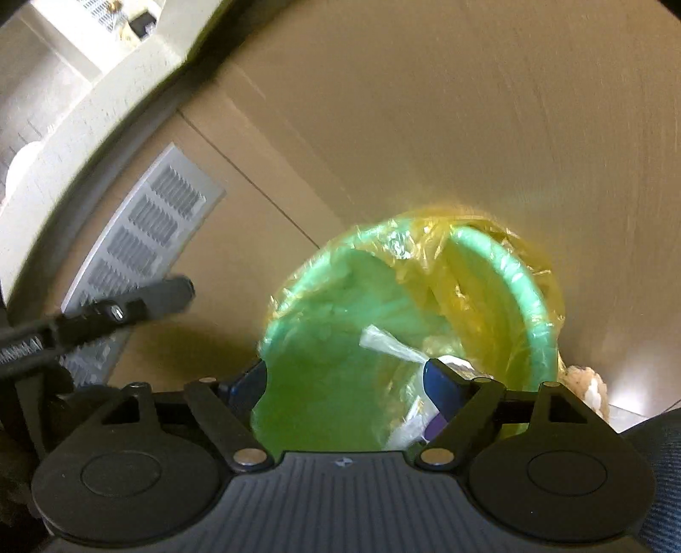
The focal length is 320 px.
Operator: the depth at the surface at (131, 409)? (Unit: inches) Round it. Number only.
Robot: 3
Operator: What's the camera depth reading for the surface at (348, 78)? (Unit: inches) Round it. Number only.
Robot: 8
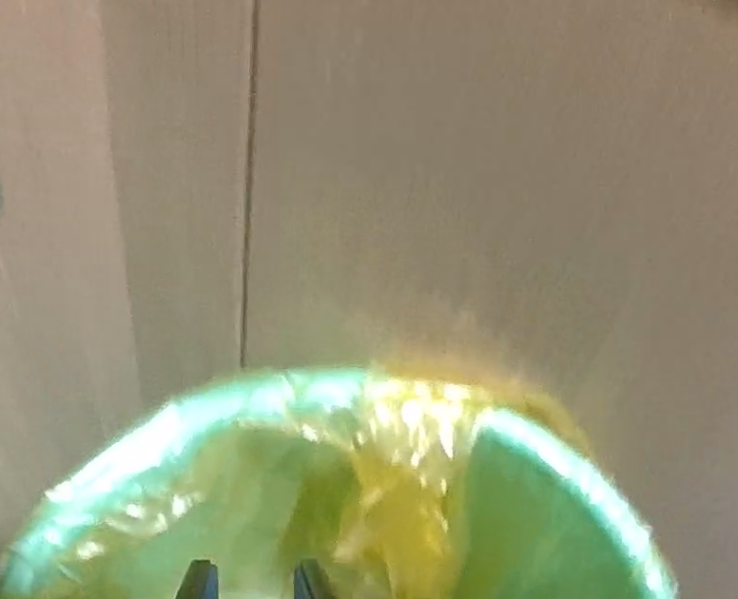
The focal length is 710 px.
Operator: the depth at the surface at (165, 54)? (Unit: inches) Round it. Number only.
Robot: 10
Operator: What's the camera depth reading for the surface at (692, 470)? (Unit: inches) Round it. Number only.
Robot: 14
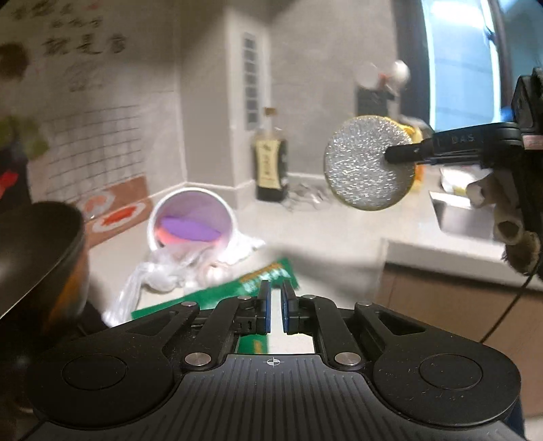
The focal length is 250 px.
Operator: the depth at the surface at (161, 340)? (Unit: inches) Round it. Number only.
Robot: 3
Operator: What's the camera depth reading for the surface at (429, 124)? (Unit: inches) Round it. Number only.
Robot: 36
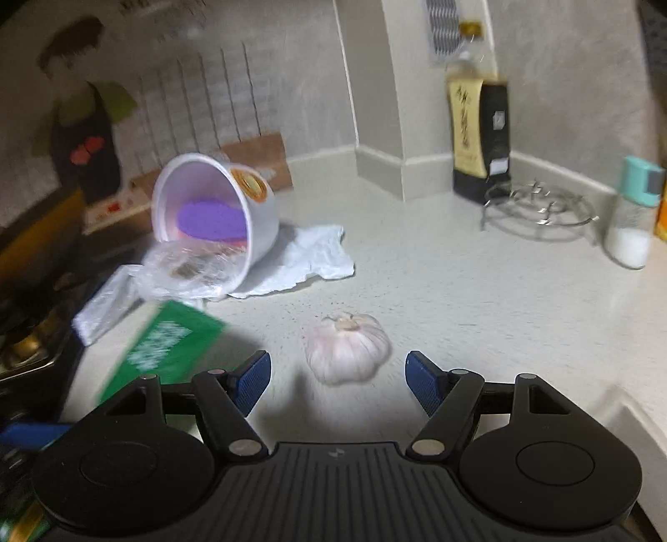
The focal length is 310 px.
Operator: the depth at the surface at (500, 124)? (Unit: inches) Round it. Number only.
Robot: 13
Operator: What's the camera depth reading for the surface at (567, 364)? (Unit: inches) Round it. Number only.
Robot: 7
